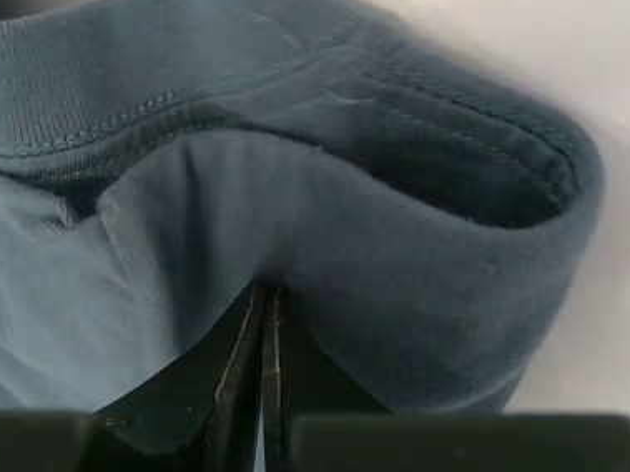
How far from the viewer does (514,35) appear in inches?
3.90

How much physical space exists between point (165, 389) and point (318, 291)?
0.050 meters

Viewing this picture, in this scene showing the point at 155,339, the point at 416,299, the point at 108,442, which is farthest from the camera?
the point at 155,339

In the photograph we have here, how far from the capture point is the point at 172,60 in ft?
0.413

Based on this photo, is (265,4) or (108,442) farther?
(265,4)

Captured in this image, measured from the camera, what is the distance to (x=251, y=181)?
0.127 metres

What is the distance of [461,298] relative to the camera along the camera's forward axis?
117 mm

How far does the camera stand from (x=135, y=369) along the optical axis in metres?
0.164

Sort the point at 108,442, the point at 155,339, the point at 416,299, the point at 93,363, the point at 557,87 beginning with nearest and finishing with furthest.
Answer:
the point at 108,442 < the point at 557,87 < the point at 416,299 < the point at 155,339 < the point at 93,363

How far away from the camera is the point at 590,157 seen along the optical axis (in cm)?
10.0

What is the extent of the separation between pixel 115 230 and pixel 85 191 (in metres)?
0.012

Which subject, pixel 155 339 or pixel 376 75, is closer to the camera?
pixel 376 75

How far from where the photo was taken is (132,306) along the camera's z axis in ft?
0.495

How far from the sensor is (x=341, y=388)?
88mm

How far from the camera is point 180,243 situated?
0.139m

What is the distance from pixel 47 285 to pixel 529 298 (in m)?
0.115

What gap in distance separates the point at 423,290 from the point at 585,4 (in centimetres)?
5.4

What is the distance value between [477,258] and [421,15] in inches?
1.62

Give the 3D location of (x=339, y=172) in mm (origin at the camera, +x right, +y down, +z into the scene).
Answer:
(4, -12, 118)

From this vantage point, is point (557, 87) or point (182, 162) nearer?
point (557, 87)

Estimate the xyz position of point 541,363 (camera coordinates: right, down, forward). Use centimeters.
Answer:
(4.3, 2.4, 12.5)

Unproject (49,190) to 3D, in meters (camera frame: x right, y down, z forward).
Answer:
(-0.060, -0.010, 0.144)

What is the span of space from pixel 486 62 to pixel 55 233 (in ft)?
0.331
